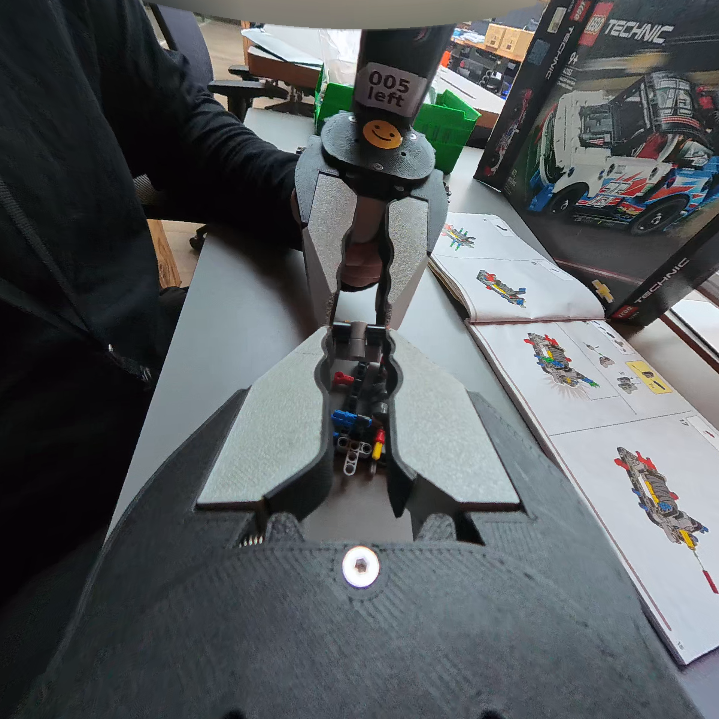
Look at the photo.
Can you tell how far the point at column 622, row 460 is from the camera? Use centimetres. About 24.3 cm.
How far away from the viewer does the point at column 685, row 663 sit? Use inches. About 6.4 in.
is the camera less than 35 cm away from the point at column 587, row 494 Yes.
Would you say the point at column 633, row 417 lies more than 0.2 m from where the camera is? Yes.
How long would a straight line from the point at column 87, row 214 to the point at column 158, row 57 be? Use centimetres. About 19.4 cm.
